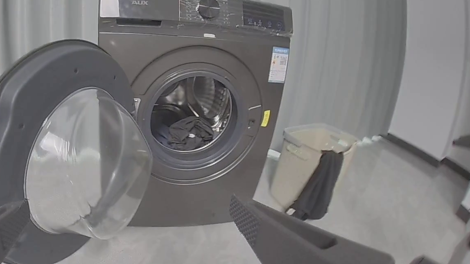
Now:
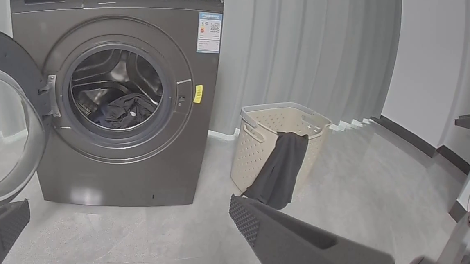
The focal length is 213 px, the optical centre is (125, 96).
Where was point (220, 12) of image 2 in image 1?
[287, 47]
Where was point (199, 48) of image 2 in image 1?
[270, 78]
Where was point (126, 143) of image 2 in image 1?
[194, 164]
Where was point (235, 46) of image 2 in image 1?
hidden
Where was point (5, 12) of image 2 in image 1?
[50, 26]
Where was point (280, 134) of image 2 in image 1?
[323, 152]
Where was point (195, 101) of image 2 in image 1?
[262, 125]
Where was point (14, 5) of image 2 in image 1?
[105, 25]
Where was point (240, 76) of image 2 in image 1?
hidden
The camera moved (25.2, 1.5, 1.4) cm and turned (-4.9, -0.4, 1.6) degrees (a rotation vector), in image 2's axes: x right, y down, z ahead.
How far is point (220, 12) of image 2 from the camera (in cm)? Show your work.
Same point in image 1: (287, 47)
Lens distortion: too large to triangulate
Depth ≈ 52.5 cm
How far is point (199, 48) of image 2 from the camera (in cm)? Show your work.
Same point in image 1: (270, 78)
Lens distortion: too large to triangulate
Depth ≈ 56.1 cm
